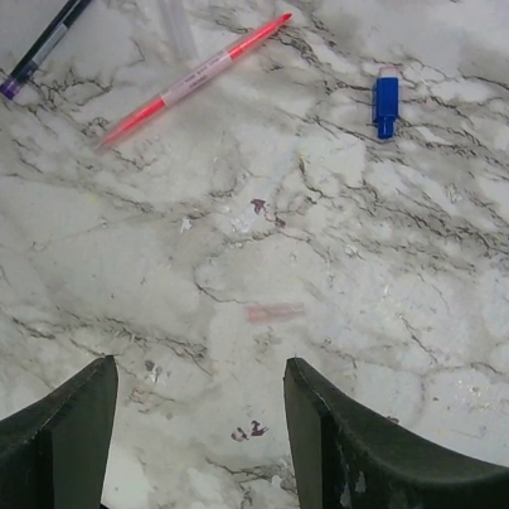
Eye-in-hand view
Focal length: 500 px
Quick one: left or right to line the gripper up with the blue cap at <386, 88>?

right

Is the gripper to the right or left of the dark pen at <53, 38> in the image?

right

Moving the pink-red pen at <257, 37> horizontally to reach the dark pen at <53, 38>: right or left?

left

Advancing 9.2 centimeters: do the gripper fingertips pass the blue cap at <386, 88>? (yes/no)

no

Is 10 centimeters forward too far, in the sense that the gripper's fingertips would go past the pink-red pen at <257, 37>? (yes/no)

no

